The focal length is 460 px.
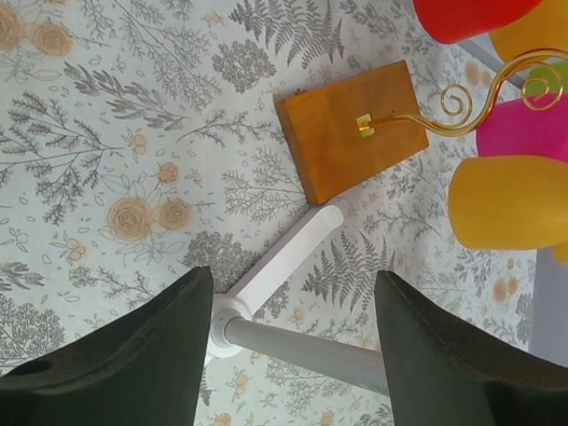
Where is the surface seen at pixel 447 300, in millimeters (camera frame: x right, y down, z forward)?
(244, 130, 677)

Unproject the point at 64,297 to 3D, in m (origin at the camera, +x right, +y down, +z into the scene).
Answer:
(-0.180, 0.069, 0.386)

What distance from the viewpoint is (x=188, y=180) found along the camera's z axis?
0.45 metres

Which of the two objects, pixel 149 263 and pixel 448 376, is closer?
pixel 448 376

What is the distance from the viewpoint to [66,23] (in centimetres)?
39.2

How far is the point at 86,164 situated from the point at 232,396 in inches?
10.41

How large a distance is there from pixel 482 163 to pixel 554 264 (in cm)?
61.9

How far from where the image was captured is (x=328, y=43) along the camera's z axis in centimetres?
55.6

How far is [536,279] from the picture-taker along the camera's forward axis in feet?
2.75

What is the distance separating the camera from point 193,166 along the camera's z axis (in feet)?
1.49

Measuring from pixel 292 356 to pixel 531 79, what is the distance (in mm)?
311

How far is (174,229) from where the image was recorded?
44.1 cm

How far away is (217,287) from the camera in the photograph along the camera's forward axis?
46.4 cm

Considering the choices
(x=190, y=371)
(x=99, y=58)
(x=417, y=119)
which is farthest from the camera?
(x=417, y=119)

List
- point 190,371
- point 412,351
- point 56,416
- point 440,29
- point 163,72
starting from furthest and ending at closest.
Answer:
point 163,72 > point 440,29 > point 190,371 > point 412,351 > point 56,416

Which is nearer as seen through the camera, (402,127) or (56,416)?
(56,416)

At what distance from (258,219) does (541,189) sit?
271 millimetres

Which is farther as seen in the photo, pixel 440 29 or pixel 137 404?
pixel 440 29

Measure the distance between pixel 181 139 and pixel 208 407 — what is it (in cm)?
26.2

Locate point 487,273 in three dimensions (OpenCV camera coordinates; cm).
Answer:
(33.2, 9.8, 73.8)

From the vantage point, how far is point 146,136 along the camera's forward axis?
1.404 feet

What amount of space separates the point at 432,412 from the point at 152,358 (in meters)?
0.05

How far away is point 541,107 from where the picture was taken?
0.40 meters
